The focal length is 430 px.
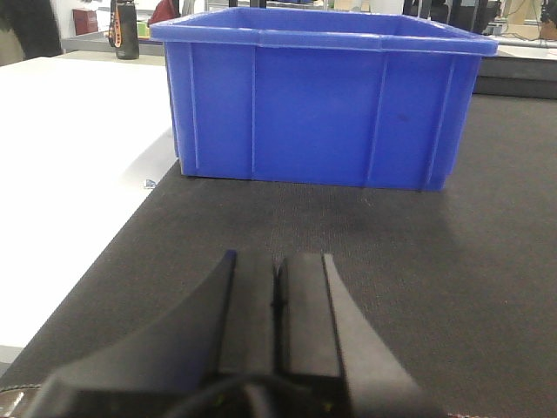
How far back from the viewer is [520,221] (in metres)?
0.45

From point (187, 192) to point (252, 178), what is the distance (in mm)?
80

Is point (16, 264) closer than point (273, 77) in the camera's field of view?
Yes

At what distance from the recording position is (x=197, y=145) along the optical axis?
1.640 ft

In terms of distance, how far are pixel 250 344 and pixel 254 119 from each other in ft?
1.36

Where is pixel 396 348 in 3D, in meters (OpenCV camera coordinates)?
(0.083, 0.104, 0.281)

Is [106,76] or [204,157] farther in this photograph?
[106,76]

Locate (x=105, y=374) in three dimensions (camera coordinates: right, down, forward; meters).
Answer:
(-0.024, 0.027, 0.063)

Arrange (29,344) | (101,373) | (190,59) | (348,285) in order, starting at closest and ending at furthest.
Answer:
(101,373)
(29,344)
(348,285)
(190,59)

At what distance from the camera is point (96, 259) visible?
1.196 feet

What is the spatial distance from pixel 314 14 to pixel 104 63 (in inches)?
24.75

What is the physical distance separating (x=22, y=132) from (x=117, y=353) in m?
0.75

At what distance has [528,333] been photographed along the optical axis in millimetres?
299

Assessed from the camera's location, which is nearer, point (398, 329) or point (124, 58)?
point (398, 329)

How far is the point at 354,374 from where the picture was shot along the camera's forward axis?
70mm

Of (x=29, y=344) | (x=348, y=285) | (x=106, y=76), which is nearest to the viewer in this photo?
(x=29, y=344)

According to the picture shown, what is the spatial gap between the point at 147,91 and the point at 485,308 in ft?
2.69

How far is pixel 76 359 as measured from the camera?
0.26 m

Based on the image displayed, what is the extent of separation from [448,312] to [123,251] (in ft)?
0.88

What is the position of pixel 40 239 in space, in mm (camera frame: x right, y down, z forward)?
(-213, 47, 406)

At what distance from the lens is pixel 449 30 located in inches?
20.67

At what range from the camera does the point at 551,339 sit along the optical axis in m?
0.29

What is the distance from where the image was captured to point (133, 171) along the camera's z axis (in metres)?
0.55
